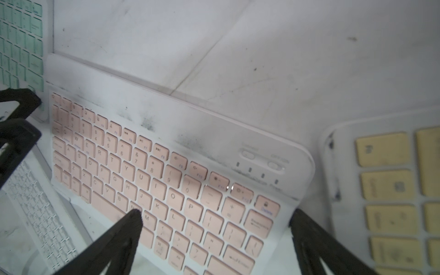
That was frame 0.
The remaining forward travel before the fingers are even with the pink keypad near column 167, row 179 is 3.2 cm.
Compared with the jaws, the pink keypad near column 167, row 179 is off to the left.
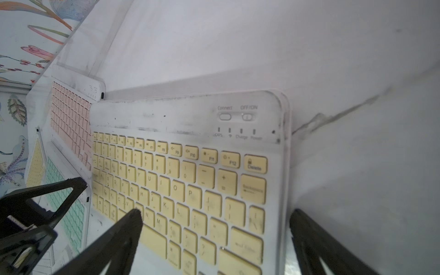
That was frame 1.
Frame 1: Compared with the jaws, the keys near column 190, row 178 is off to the left.
